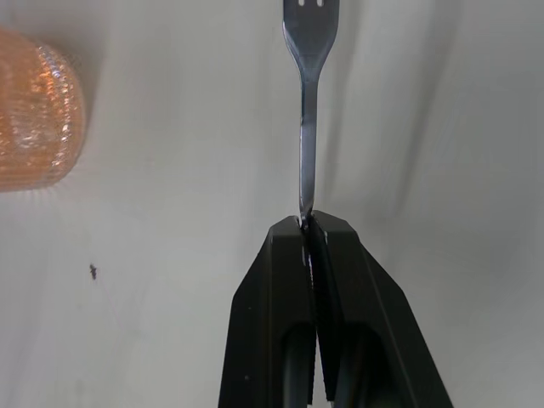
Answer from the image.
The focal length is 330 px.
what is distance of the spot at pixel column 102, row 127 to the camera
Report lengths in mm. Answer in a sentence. The distance between the camera and the spot at pixel column 102, row 127 comes out to 140 millimeters.
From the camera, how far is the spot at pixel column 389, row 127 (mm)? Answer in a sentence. In this image, the depth of the spot at pixel column 389, row 127 is roughly 112 millimeters.
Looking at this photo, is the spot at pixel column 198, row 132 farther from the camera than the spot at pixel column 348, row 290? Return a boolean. true
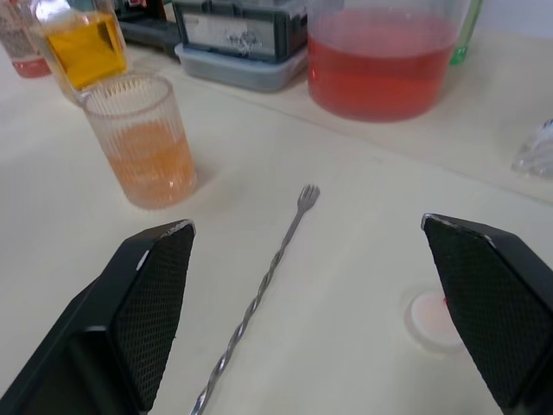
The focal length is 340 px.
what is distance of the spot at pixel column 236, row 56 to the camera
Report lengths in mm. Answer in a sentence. The distance between the camera and the spot at pixel column 236, row 56 comes out to 440 millimeters.
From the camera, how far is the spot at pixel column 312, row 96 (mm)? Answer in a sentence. In this image, the depth of the spot at pixel column 312, row 96 is roughly 405 millimeters.
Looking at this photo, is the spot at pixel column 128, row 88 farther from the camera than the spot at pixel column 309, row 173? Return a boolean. false
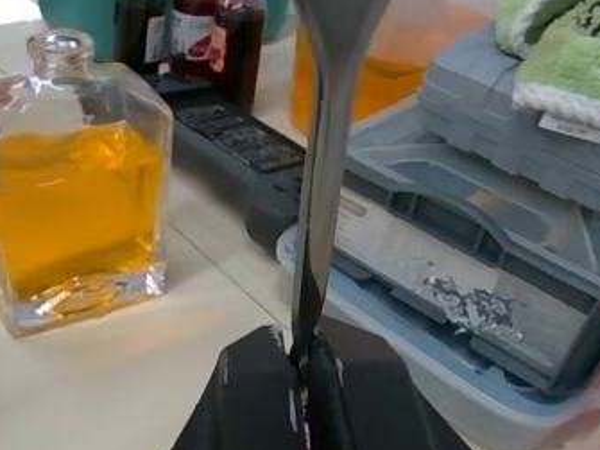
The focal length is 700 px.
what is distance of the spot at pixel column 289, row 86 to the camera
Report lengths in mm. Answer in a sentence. The distance between the camera and the spot at pixel column 289, row 86 comes out to 575 millimeters.
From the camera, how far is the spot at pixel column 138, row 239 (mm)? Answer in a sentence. In this image, the depth of the spot at pixel column 138, row 239 is roughly 355 millimeters.
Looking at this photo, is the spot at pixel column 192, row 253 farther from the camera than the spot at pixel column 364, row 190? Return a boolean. true
